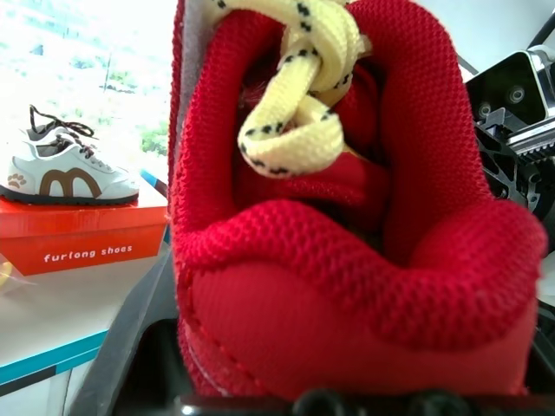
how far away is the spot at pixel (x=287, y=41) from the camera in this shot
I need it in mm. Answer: Approximately 60 mm.
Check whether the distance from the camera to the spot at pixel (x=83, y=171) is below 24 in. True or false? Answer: true
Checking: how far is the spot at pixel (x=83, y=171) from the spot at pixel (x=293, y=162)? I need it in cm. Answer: 35.1 cm
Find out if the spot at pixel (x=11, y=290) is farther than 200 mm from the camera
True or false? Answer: true
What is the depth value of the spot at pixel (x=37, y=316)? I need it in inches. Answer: Its depth is about 12.1 in.
